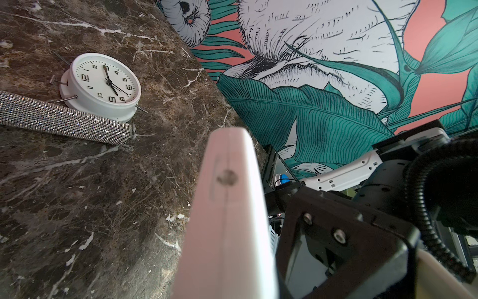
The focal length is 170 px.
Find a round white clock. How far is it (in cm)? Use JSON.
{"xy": [100, 80], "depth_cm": 29.1}
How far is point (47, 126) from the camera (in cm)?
22.8
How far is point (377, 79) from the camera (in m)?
0.532
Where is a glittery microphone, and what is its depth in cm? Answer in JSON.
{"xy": [80, 127], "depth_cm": 24.9}
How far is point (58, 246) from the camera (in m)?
0.209
